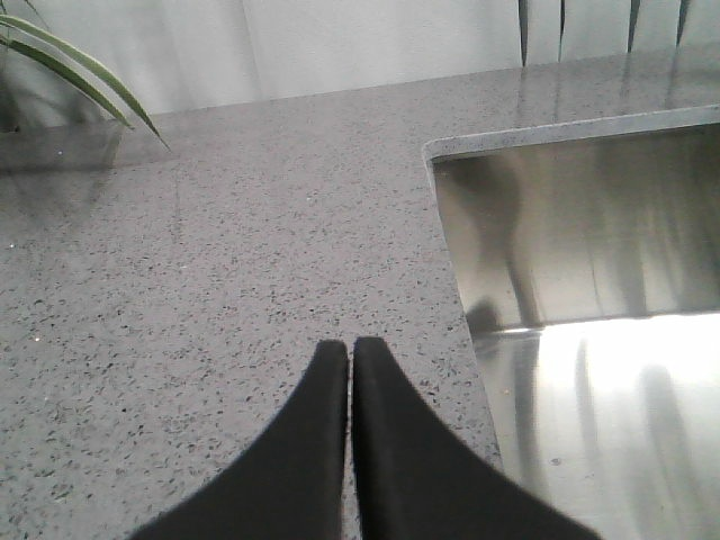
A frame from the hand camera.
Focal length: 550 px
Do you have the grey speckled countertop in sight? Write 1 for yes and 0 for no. 1
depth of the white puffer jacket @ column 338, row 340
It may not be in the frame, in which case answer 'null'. null
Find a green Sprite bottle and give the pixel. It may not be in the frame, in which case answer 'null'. null
